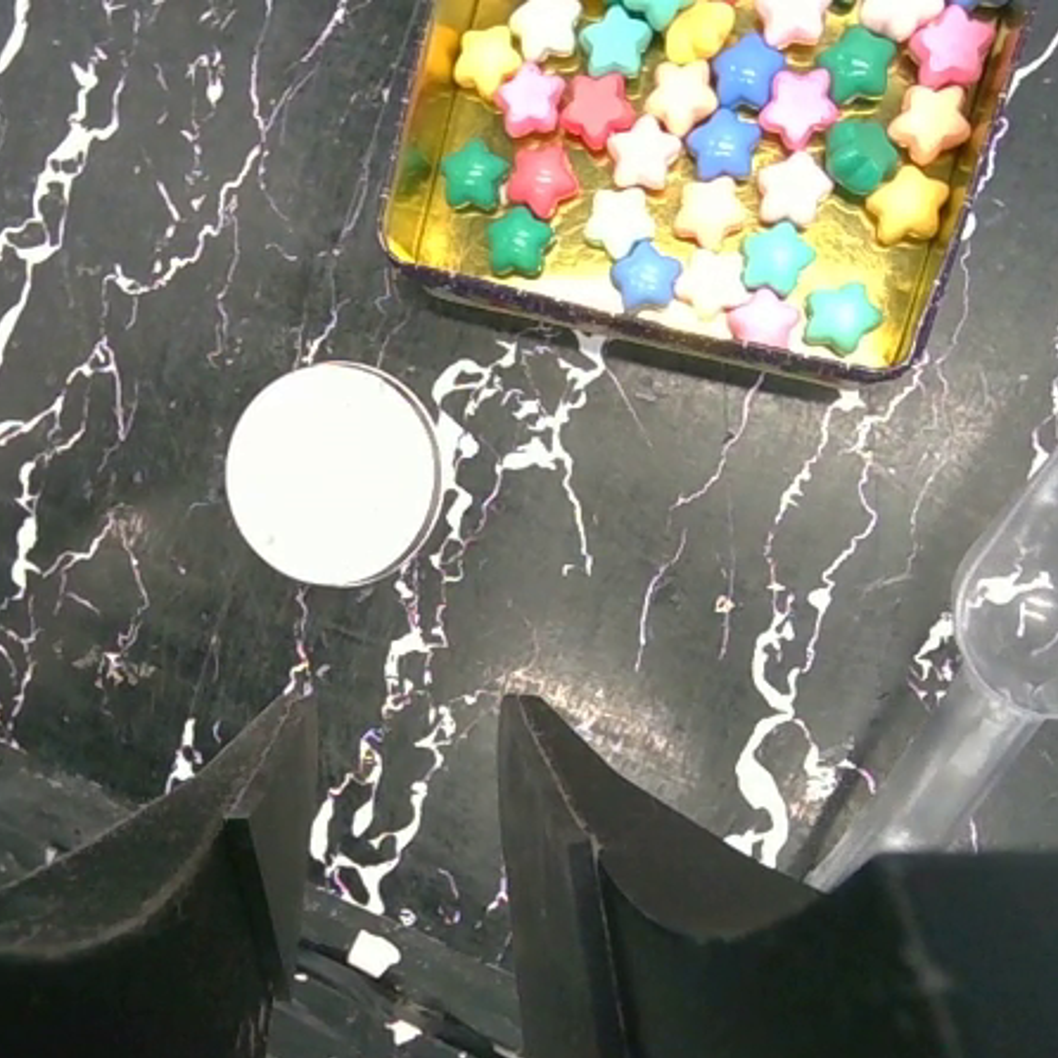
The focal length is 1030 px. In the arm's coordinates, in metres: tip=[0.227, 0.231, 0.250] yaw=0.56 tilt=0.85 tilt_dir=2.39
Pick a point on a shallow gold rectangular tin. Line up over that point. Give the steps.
Shallow gold rectangular tin: pixel (435, 236)
Going straight down, the gripper lands at: (588, 595)
Gap right in the image ≈ -0.054 m
Gap up in the image ≈ 0.128 m
Image right, in the arm's axes = (cos(yaw), sin(yaw)) = (cos(0.56), sin(0.56)) = (0.847, 0.531)
Image up, in the arm's axes = (-sin(yaw), cos(yaw)) = (-0.531, 0.847)
Move = gap right × image right + gap up × image up = -0.054 × (0.847, 0.531) + 0.128 × (-0.531, 0.847) = (-0.114, 0.080) m
Target = tip + move = (0.227, 0.231) + (-0.114, 0.080) = (0.113, 0.311) m
Length of the move = √((-0.114)² + 0.080²) = 0.139 m
Lined up to begin with (within 0.02 m)? 0.139 ≥ 0.02, so no
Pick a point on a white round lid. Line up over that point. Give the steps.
White round lid: pixel (330, 480)
Going straight down, the gripper lands at: (588, 595)
Gap right in the image ≈ -0.095 m
Gap up in the image ≈ 0.043 m
Image right, in the arm's axes = (cos(yaw), sin(yaw)) = (cos(0.56), sin(0.56)) = (0.847, 0.531)
Image up, in the arm's axes = (-sin(yaw), cos(yaw)) = (-0.531, 0.847)
Move = gap right × image right + gap up × image up = -0.095 × (0.847, 0.531) + 0.043 × (-0.531, 0.847) = (-0.103, -0.014) m
Target = tip + move = (0.227, 0.231) + (-0.103, -0.014) = (0.124, 0.217) m
Length of the move = √((-0.103)² + (-0.014)²) = 0.104 m
Lined up to begin with (within 0.02 m)? 0.104 ≥ 0.02, so no
